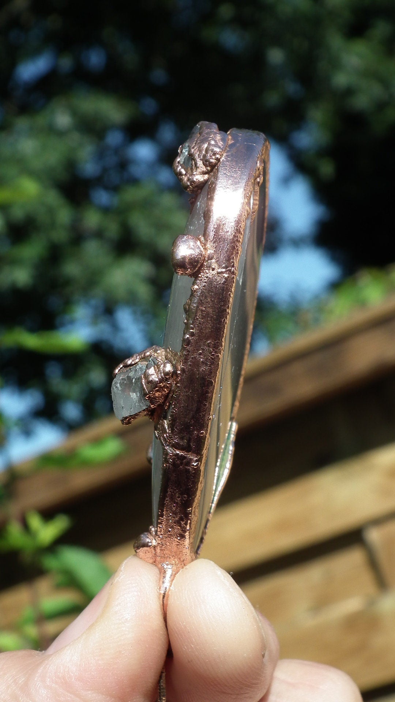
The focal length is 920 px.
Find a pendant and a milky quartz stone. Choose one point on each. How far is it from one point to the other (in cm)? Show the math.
Pendant: at (199, 342), depth ≈ 11.9 cm
Milky quartz stone: at (129, 390), depth ≈ 12.4 cm
Offset in the image plane ≈ 1.1 cm
Depth offset = 12.4 - 11.9 = 0.5 cm
Straight-line distance = sqrt(offset in the image plane^2 + depth offset^2) = sqrt(1.1^2 + 0.5^2) = 1.2 cm
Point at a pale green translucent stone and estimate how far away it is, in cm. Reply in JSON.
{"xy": [230, 362], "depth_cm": 13.4}
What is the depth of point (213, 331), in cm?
11.9
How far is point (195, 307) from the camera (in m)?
0.119
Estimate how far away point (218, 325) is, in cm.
11.9
